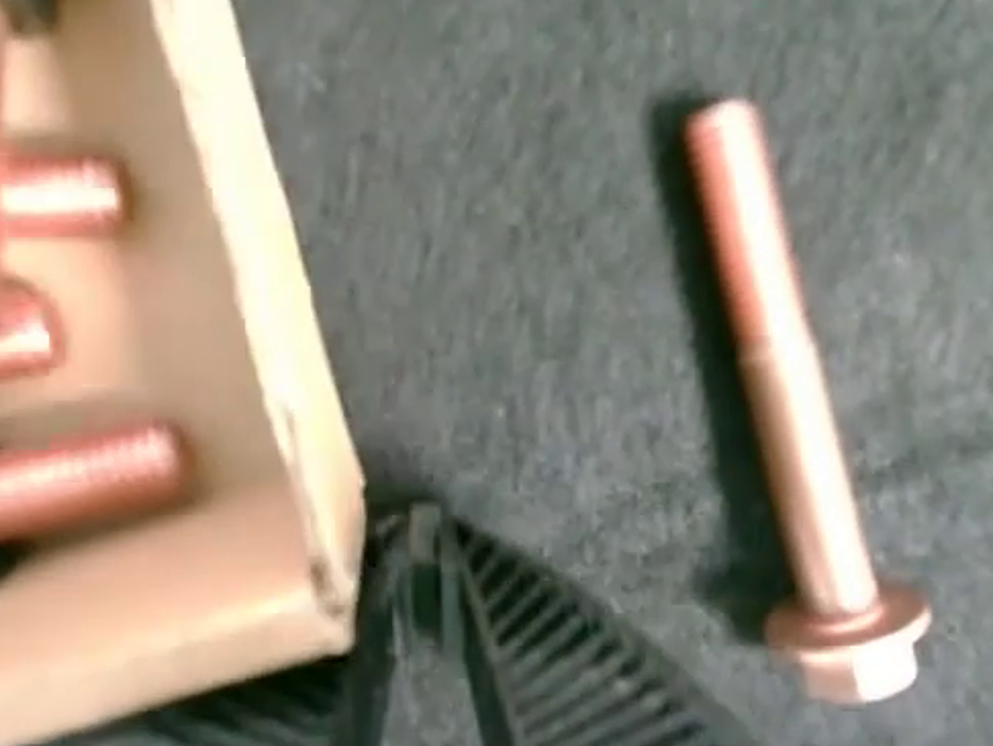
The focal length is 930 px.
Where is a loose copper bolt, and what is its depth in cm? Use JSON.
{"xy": [783, 387], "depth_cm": 13.3}
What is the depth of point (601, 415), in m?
0.139
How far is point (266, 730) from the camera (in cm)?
8.8
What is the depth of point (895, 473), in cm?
14.3
